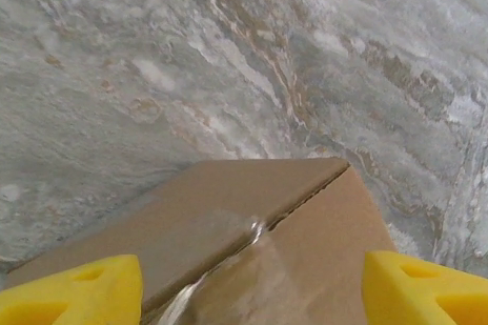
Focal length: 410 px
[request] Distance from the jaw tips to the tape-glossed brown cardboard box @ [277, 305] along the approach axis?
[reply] 0.6 inches
